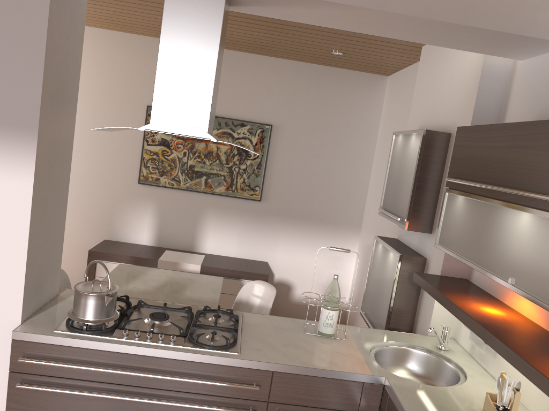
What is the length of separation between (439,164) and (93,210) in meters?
3.57

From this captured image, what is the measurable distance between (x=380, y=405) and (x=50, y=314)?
1546 mm

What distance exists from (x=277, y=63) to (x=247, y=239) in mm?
1835

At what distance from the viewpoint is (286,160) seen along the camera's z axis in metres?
4.94

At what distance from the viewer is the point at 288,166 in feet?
16.2

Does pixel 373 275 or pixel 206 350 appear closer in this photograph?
pixel 206 350

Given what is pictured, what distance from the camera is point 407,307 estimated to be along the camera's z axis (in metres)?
2.88

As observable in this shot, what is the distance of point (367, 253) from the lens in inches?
185

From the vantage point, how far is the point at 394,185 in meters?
3.15

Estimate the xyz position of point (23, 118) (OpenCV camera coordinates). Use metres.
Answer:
(-1.02, -0.36, 1.93)

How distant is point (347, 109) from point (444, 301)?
3059 millimetres

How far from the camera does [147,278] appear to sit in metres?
3.40

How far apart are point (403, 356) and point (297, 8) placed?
180 centimetres

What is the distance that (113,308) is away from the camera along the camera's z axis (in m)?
2.13

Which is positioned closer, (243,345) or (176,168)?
(243,345)

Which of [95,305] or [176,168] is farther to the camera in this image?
[176,168]

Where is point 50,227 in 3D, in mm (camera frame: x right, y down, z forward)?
(-1041, 101, 2212)

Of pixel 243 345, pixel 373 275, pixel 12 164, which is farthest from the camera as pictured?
pixel 373 275

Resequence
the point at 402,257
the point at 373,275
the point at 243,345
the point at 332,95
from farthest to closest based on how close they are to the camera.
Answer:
the point at 332,95
the point at 373,275
the point at 402,257
the point at 243,345

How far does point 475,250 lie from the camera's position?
196 cm

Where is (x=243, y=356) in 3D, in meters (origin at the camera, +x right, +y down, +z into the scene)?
(-0.13, 0.66, 2.06)

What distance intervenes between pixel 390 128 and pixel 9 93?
3.41m

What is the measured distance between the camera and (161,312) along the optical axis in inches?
91.2
